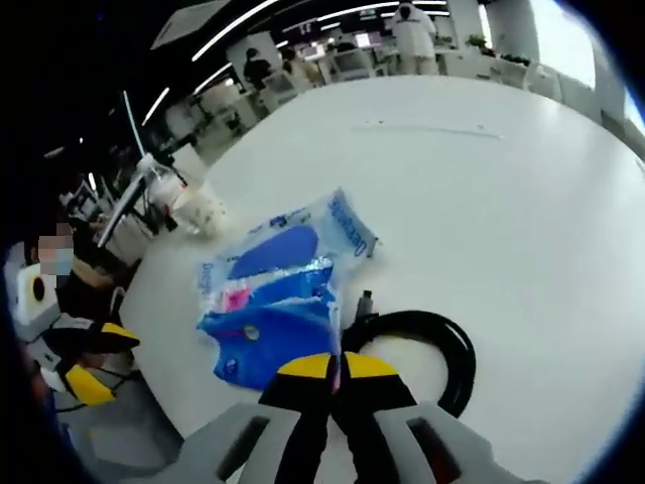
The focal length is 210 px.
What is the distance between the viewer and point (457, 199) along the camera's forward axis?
0.666ft

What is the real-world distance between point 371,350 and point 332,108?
1.971ft

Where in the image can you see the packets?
(277, 303)

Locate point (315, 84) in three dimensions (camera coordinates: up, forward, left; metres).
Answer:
(2.130, 2.098, 0.209)

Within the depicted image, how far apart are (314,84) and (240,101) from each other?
1.62 meters

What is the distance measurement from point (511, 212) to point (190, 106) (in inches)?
201.86

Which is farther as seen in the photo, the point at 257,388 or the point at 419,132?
the point at 419,132

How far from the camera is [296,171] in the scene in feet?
1.09

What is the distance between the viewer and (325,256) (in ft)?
0.66

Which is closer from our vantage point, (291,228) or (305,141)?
(291,228)

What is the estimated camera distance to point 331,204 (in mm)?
236

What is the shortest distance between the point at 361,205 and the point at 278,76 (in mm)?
3101

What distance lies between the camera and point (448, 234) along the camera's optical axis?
183 mm

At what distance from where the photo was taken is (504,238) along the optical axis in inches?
6.25

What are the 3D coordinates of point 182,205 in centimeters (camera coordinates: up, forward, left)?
(6.5, 23.9, 20.7)

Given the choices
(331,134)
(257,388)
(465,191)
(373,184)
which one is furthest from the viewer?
(331,134)

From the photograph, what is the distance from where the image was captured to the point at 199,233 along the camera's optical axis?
33.3cm

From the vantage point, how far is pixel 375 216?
0.734 ft
